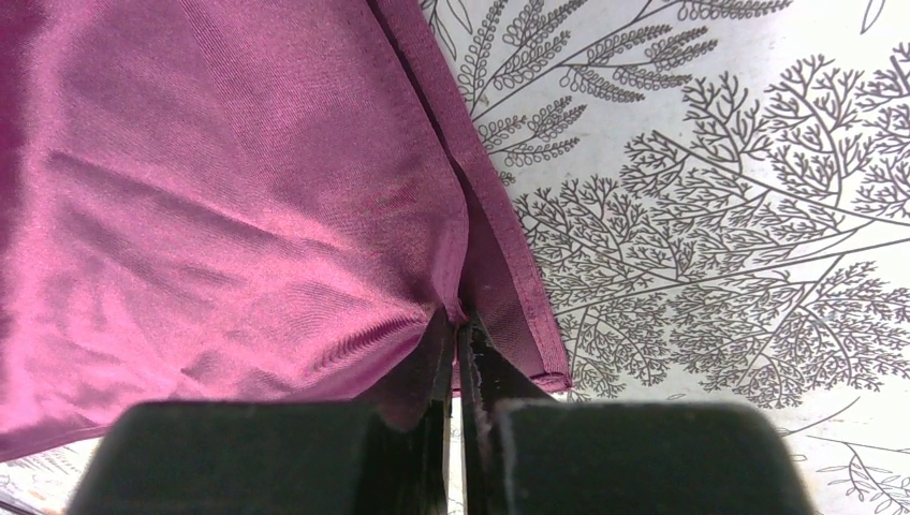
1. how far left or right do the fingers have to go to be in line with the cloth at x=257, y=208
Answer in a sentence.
The side-to-side move that centers the gripper on the cloth at x=257, y=208 is 6.1 cm left.
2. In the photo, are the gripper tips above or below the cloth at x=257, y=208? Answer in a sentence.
In the photo, the gripper tips are below the cloth at x=257, y=208.
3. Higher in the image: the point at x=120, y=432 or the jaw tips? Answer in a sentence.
In the image, the jaw tips appear higher than the point at x=120, y=432.
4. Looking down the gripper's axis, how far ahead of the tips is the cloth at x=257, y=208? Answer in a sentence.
Depth-wise, along the approach, the cloth at x=257, y=208 lies in front of the fingers by 2.1 cm.
